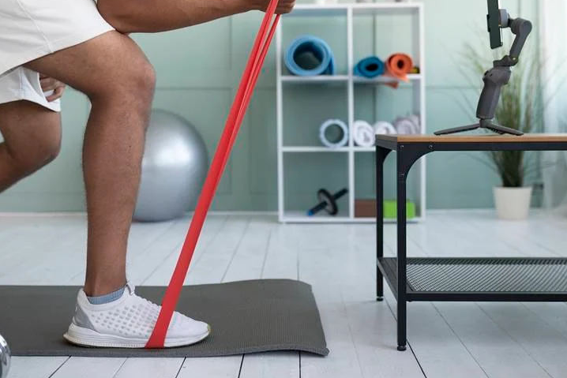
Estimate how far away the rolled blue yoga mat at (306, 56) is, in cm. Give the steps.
Edge pixels: (283, 58), (333, 58)
Real size ≈ 25.9 cm
Apparent size = 333 - 283 = 50 px
Focal length ≈ 710 px
Depth = focal length · real size / apparent size = 710 · 25.9 / 50 = 367.8 cm
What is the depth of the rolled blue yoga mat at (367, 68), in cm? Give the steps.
Edge pixels: (353, 67), (384, 67)
Real size ≈ 15.9 cm
Apparent size = 384 - 353 = 31 px
Depth = focal length · real size / apparent size = 710 · 15.9 / 31 = 364.2 cm
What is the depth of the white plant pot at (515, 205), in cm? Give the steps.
Edge pixels: (494, 203), (530, 203)
Real size ≈ 18.7 cm
Apparent size = 530 - 494 = 36 px
Depth = focal length · real size / apparent size = 710 · 18.7 / 36 = 368.8 cm
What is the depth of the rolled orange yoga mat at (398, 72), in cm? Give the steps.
Edge pixels: (396, 52), (396, 88)
Real size ≈ 18.2 cm
Apparent size = 88 - 52 = 36 px
Depth = focal length · real size / apparent size = 710 · 18.2 / 36 = 358.9 cm
